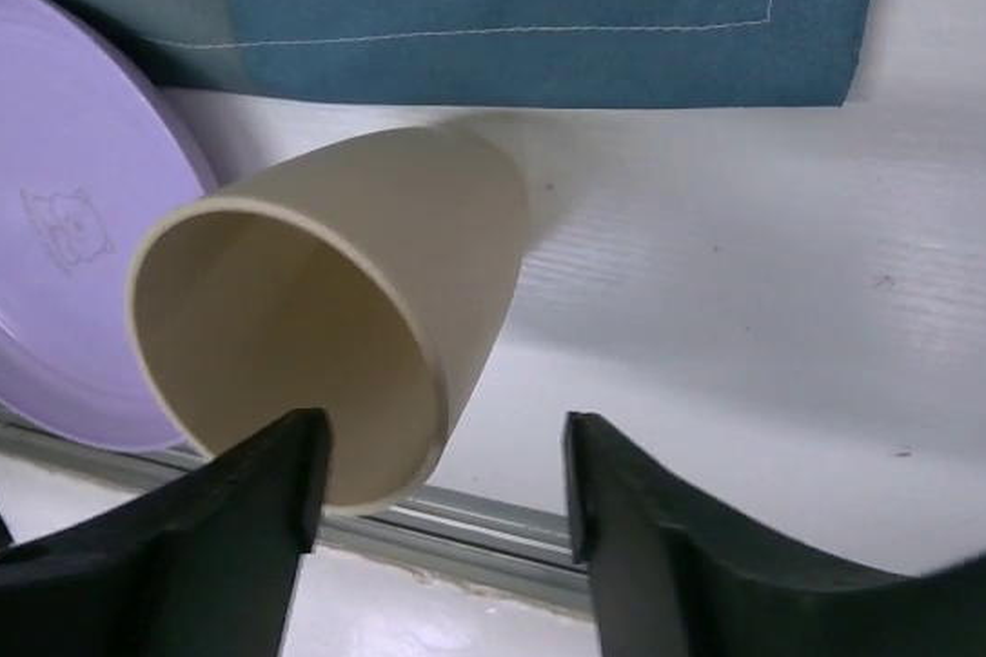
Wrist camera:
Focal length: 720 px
Q: Left of the end effector or right of it, where's the plate at (x=29, y=155)?
A: Left
